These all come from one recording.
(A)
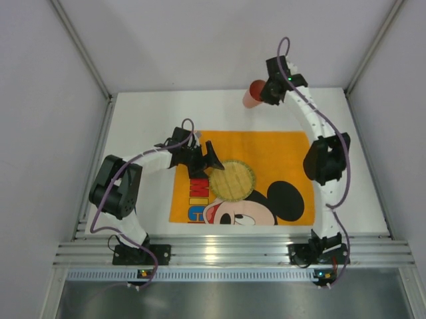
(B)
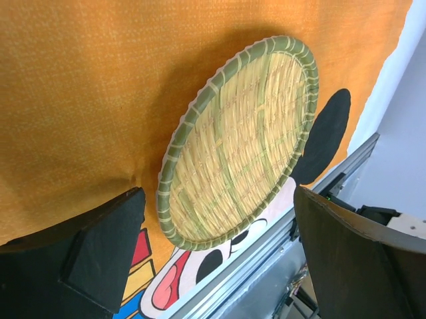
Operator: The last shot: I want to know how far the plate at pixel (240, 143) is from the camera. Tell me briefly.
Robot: Measured from the camera, the plate at pixel (240, 143) is 210 millimeters away.
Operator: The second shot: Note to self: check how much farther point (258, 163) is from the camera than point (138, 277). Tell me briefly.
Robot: Relative to the camera, point (258, 163) is deeper than point (138, 277) by 39 millimeters.
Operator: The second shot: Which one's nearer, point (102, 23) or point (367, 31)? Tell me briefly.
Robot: Of point (102, 23) and point (367, 31), the one in front from the camera's view is point (102, 23).
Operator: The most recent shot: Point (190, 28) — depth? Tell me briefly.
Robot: Point (190, 28) sits 132 millimeters from the camera.
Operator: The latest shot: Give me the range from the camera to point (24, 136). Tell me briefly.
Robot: Seen from the camera, point (24, 136) lies at a depth of 103 millimeters.
